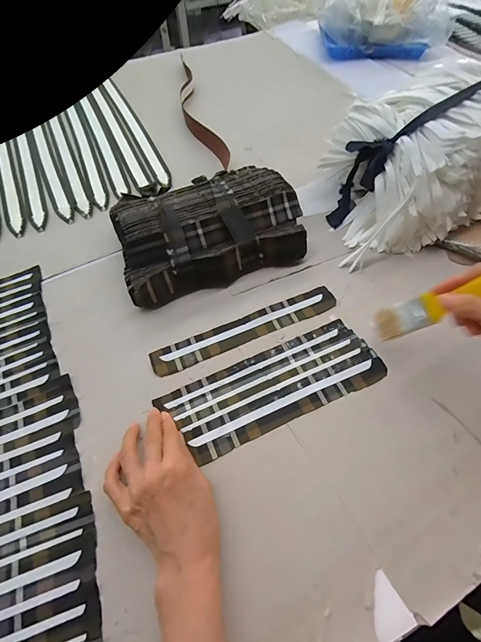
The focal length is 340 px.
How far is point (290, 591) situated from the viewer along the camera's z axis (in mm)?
294

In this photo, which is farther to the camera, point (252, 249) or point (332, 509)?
point (252, 249)

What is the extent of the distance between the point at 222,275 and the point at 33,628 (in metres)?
0.409

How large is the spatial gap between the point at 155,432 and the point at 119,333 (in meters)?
0.159

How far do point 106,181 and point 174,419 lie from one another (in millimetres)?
510

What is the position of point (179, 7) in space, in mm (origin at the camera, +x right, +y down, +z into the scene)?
(-353, -1826, 1970)

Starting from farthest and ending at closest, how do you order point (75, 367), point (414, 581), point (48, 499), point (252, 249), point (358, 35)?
point (358, 35) > point (252, 249) > point (75, 367) > point (48, 499) > point (414, 581)

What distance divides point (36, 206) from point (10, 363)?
0.335 m

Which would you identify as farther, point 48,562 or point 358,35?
point 358,35

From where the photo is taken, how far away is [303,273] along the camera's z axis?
0.509 meters

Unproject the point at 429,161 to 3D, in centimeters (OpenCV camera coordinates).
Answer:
(25.9, -21.8, 46.3)

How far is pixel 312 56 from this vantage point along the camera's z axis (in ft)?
3.397

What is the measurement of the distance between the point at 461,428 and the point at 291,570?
23.2 cm

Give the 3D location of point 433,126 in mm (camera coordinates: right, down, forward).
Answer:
(274, -276, 480)

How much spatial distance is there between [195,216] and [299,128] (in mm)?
427

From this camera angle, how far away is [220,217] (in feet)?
1.609

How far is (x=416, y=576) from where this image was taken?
0.295m

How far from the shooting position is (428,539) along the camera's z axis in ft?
1.017

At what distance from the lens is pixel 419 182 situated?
47.0cm

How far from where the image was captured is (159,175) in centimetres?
66.8

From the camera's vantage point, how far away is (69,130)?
788 millimetres

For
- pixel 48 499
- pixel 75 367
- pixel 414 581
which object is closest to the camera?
pixel 414 581
